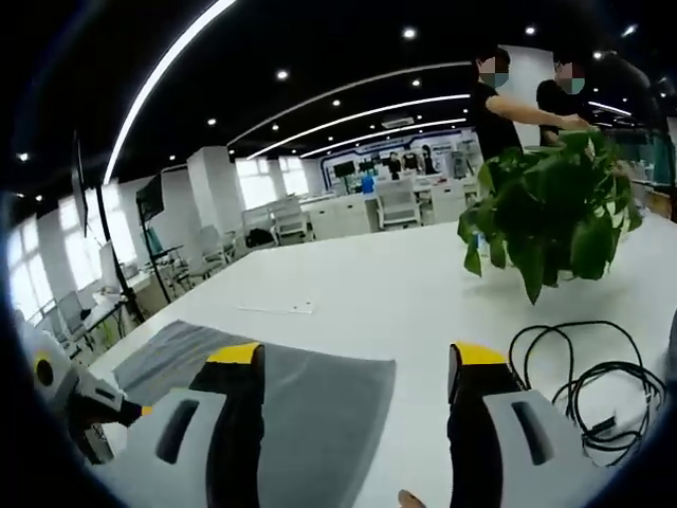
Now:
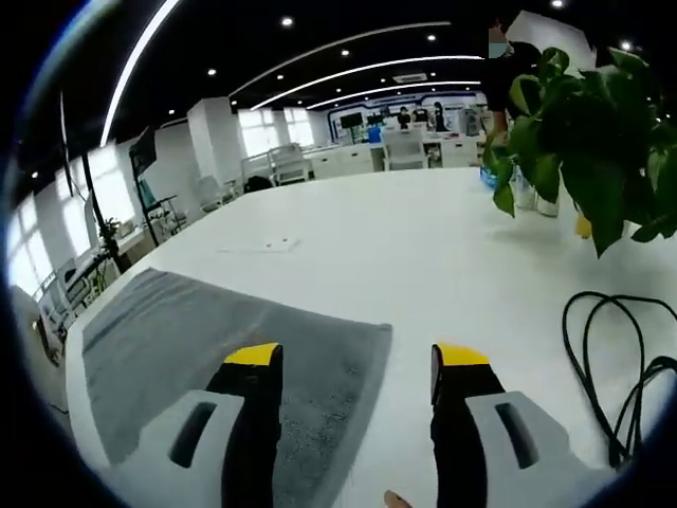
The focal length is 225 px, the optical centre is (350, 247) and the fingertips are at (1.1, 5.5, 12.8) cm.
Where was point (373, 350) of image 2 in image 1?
[382, 381]
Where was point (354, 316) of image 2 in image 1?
[368, 356]
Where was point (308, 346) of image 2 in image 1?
[333, 381]
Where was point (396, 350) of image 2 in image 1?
[399, 380]
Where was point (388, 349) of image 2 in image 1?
[394, 379]
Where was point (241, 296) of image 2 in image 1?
[285, 348]
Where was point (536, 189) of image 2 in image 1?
[492, 259]
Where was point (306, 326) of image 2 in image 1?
[333, 366]
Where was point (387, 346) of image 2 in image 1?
[393, 377]
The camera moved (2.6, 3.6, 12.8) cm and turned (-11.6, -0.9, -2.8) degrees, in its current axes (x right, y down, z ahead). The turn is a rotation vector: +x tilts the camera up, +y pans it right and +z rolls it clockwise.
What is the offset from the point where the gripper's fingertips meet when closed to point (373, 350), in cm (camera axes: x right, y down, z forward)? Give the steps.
Match in image 1: (382, 381)
Lens distortion: too large to triangulate
Estimated depth ≈ 18.0 cm
Right of the camera ≈ 2.0 cm
Down from the camera ≈ 9.0 cm
From the fingertips = (right, down, depth) - fingertips = (2.0, 9.0, 18.0) - (1.1, 5.5, 12.8) = (0.9, 3.5, 5.2) cm
Would closing now pinch that exact spot? no
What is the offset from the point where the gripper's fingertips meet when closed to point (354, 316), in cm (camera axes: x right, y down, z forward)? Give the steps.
Match in image 1: (368, 356)
Lens distortion: too large to triangulate
Estimated depth ≈ 22.1 cm
Right of the camera ≈ 0.5 cm
Down from the camera ≈ 7.1 cm
From the fingertips = (right, down, depth) - fingertips = (0.5, 7.1, 22.1) - (1.1, 5.5, 12.8) = (-0.6, 1.6, 9.3) cm
Would closing now pinch that exact spot? no
